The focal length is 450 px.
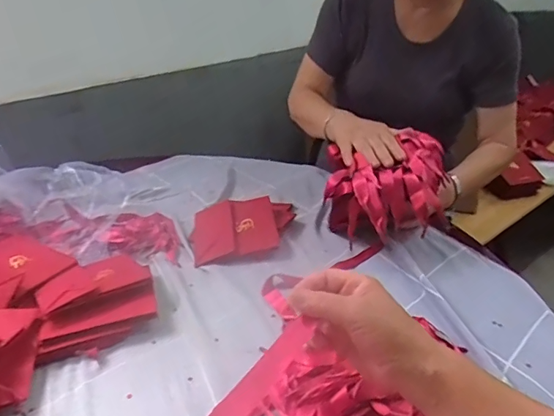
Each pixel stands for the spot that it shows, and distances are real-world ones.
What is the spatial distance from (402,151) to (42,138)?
3.988 ft

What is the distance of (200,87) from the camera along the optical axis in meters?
1.396

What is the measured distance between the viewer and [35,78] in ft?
4.632

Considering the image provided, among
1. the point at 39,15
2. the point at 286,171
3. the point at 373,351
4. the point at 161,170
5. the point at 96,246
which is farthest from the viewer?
the point at 39,15

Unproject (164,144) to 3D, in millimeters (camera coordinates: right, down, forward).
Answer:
(-367, -206, 1471)

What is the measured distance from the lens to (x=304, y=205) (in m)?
0.910

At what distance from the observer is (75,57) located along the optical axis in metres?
1.418

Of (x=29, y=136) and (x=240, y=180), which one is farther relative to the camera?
(x=29, y=136)

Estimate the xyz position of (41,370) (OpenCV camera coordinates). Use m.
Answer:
(-0.279, 0.192, 0.536)

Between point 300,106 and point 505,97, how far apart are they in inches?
16.07

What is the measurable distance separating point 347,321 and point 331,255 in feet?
1.260

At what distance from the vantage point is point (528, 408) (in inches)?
12.85

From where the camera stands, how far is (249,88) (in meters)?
1.321

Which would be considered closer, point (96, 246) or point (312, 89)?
point (96, 246)

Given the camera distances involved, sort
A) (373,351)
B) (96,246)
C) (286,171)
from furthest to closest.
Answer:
(286,171) > (96,246) > (373,351)

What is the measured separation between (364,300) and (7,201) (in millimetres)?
725

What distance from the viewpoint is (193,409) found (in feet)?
1.545

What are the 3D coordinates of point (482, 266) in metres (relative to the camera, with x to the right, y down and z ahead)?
(0.312, 0.089, 0.685)

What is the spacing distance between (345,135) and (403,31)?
31.8cm

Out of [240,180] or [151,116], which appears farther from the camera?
[151,116]

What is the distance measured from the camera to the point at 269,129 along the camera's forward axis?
1306 mm

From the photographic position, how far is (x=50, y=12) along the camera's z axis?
54.09 inches

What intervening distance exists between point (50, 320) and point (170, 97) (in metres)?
0.989
